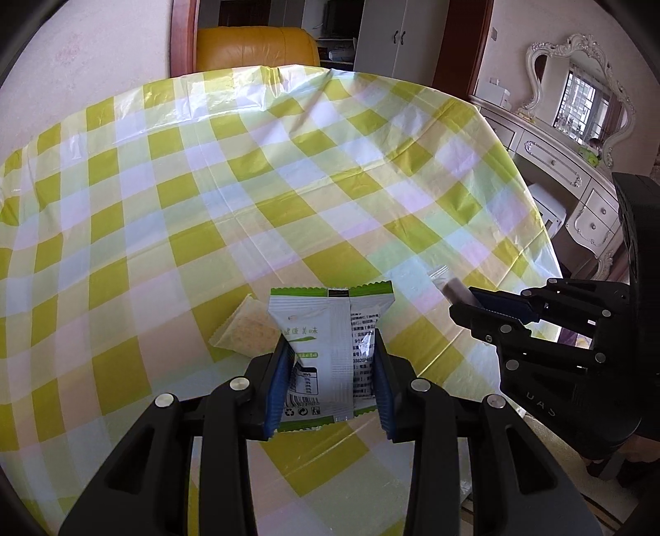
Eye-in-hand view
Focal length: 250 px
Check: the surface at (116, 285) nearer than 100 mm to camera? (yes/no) no
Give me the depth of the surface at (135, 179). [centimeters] 27.1 cm.
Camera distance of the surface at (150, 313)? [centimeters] Its depth is about 18.2 cm.
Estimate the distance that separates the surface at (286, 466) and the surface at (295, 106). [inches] 20.3 in or so.
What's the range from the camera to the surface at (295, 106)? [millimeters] I'd say 398 mm.
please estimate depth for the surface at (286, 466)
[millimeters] The depth is 126 mm.
